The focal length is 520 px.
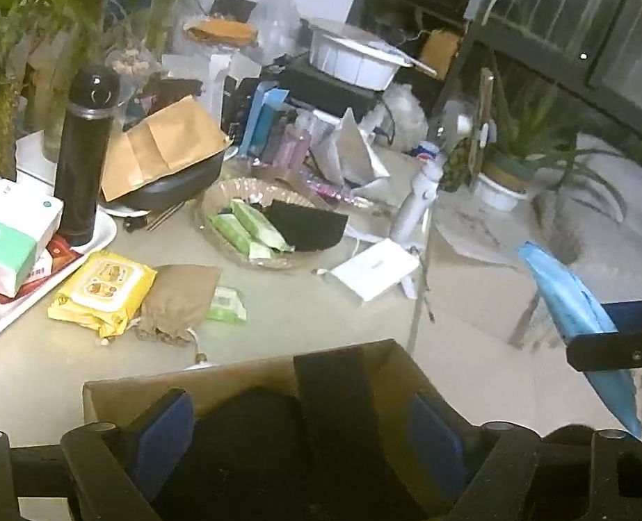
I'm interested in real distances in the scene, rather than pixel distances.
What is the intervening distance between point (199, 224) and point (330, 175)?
36.0 cm

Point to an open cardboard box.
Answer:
(238, 375)

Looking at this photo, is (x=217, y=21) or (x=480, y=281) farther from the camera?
(x=480, y=281)

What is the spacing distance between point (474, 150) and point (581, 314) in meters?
0.57

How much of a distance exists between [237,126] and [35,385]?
28.24 inches

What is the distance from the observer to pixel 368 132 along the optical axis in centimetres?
116.6

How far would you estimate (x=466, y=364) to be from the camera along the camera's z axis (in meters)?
1.52

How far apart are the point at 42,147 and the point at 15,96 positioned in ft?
0.82

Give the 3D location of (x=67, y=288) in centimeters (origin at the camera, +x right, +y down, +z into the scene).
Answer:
(-29.3, 3.1, 54.6)

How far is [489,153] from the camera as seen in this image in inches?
75.06

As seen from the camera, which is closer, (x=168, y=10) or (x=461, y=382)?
(x=168, y=10)

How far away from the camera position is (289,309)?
0.72 metres

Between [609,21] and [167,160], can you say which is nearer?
[167,160]

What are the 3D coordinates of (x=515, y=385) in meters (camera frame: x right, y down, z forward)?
(0.615, 0.389, 1.511)

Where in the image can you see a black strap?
(332, 410)

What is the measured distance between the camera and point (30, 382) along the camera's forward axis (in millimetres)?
457

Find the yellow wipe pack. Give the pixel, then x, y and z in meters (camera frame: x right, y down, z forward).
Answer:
(103, 292), at (-0.248, 0.035, 0.553)

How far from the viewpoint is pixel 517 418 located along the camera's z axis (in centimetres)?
139.3

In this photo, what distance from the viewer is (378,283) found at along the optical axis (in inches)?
31.75

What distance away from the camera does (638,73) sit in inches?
80.24

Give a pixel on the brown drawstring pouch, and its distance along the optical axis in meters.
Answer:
(177,302), 0.608 meters
